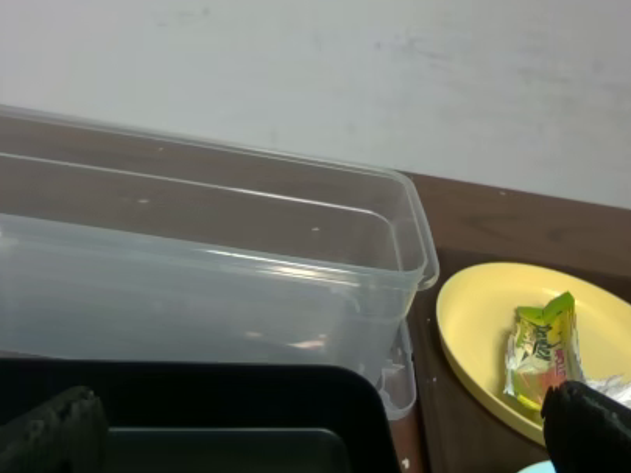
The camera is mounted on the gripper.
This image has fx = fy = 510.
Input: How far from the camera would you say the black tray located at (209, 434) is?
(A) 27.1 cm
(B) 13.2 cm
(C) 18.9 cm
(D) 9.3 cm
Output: (A)
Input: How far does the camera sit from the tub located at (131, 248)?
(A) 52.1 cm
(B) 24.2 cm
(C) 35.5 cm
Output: (B)
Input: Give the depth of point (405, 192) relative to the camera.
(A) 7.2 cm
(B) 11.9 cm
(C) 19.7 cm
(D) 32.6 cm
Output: (D)
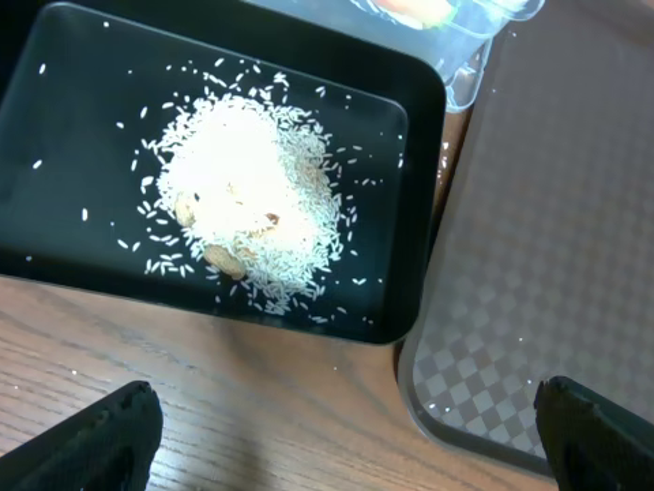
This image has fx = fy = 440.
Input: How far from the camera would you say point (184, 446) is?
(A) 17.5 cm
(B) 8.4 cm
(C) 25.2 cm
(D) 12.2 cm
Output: (C)
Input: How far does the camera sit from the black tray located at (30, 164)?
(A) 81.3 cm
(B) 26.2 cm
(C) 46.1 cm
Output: (B)
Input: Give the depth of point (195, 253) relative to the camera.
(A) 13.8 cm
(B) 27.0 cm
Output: (B)
